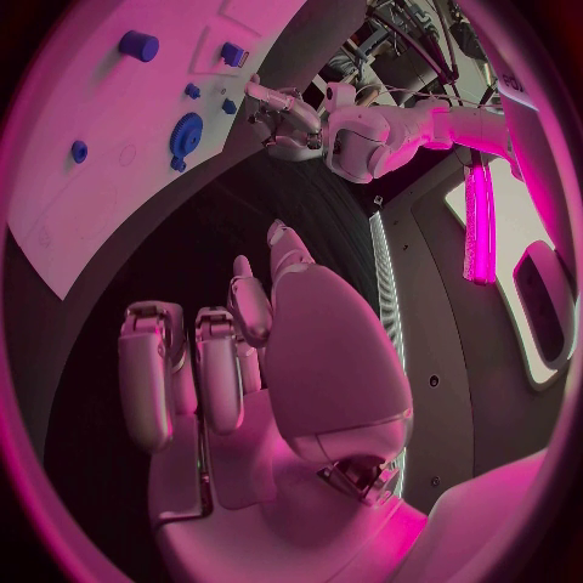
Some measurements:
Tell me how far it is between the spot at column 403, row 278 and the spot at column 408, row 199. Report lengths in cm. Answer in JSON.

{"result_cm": 140}

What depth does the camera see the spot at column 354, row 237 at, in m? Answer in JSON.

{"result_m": 1.86}

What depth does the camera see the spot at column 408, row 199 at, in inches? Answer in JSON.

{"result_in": 85}

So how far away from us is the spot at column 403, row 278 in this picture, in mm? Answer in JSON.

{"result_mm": 1639}

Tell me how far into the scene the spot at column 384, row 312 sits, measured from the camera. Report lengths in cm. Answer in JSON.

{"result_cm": 163}

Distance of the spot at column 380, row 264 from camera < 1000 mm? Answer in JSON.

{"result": false}

